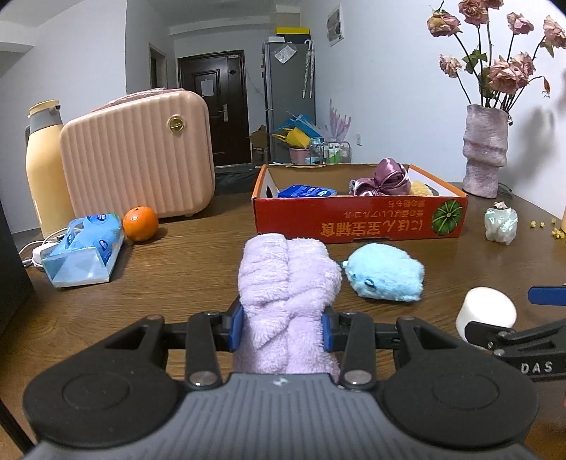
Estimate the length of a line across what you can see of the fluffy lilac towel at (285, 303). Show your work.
Actual span ≈ 4.5 cm
Opposite edges: (240, 302), (329, 305)
Span in the image = sqrt((329 - 240)^2 + (305 - 302)^2) = 89 px
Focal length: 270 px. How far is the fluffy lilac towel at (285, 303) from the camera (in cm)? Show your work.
Distance = focal length * actual span / span in the image = 270 * 4.5 / 89 = 13.7 cm
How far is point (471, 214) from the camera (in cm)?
44.1
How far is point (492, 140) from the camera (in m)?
0.463
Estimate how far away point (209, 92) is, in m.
3.987
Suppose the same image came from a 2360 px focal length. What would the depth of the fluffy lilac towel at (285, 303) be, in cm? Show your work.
Distance = focal length * actual span / span in the image = 2360 * 4.5 / 89 = 119.3 cm
